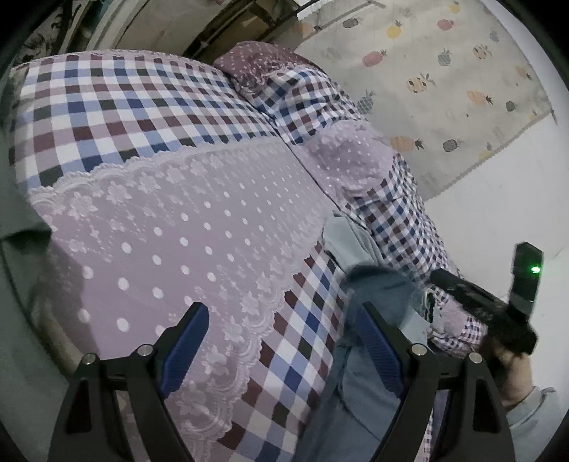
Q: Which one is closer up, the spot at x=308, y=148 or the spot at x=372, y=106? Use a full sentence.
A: Depth-wise, of the spot at x=308, y=148 and the spot at x=372, y=106, the nearer is the spot at x=308, y=148.
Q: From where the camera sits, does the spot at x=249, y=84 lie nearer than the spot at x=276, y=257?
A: nope
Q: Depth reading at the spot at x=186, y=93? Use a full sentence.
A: The camera depth at the spot at x=186, y=93 is 11.9 in.
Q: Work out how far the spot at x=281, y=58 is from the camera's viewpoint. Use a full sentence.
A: The estimated depth of the spot at x=281, y=58 from the camera is 19.0 in.
